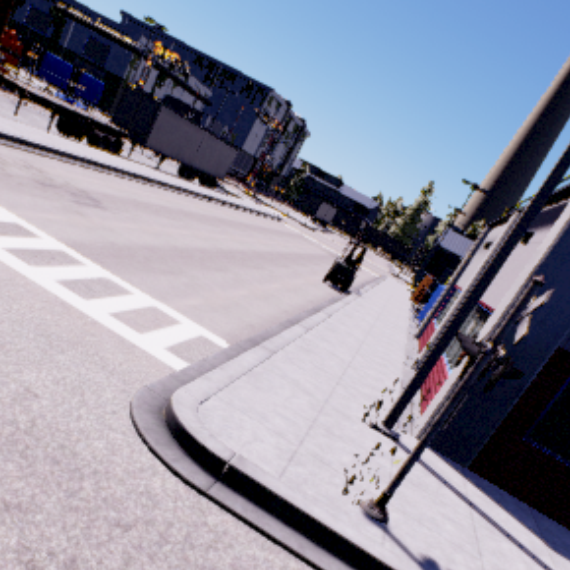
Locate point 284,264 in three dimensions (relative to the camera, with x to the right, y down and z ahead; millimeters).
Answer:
(-209, -735, 29050)

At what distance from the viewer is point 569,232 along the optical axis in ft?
34.7

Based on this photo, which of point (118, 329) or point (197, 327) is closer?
point (118, 329)

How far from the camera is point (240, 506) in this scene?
5886mm

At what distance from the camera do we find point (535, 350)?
1069cm

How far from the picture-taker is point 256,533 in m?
5.70

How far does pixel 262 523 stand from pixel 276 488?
0.46m

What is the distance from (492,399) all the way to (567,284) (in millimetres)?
2111

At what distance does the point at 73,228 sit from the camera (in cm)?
1383

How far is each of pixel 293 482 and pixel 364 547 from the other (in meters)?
1.03

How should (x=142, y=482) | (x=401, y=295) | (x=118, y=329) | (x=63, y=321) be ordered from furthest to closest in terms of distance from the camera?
1. (x=401, y=295)
2. (x=118, y=329)
3. (x=63, y=321)
4. (x=142, y=482)

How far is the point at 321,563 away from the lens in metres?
5.68

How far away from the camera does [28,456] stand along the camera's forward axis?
16.0 feet

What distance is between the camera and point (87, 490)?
4891 millimetres

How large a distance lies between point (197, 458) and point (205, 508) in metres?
0.72

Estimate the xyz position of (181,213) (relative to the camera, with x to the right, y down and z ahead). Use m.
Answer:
(-4.51, -2.87, 27.20)

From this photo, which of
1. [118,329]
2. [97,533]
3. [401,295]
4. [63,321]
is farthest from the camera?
[401,295]

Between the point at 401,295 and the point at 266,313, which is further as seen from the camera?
the point at 401,295

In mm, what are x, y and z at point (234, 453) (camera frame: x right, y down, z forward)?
(-542, 1789, 6440)

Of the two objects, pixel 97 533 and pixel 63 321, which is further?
pixel 63 321

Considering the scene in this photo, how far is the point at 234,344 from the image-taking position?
11.4 meters

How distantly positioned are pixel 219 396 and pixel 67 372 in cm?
198

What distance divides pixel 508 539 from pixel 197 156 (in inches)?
1633
